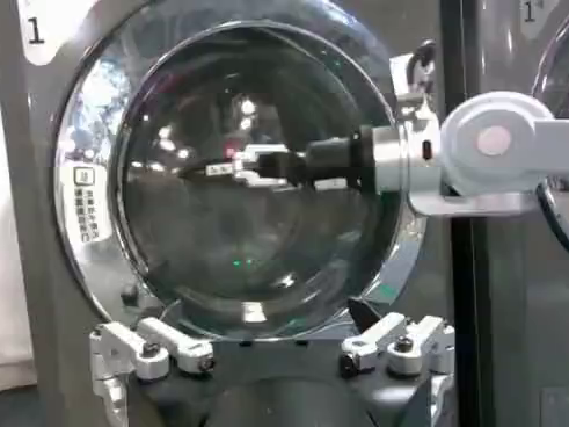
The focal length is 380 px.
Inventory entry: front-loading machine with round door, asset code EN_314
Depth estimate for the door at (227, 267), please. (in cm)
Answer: About 59.3cm.
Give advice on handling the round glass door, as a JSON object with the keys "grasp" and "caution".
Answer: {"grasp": "take hold at the outer rim and swing it gently along its hinge", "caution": "avoid knocking or pressing hard on the glass, and keep the other robot arm clear"}
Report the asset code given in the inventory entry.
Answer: EN_314
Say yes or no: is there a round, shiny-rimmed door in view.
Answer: Yes, there is.
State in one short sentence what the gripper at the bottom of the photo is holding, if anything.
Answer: The gripper at the bottom does not appear to be holding anything.
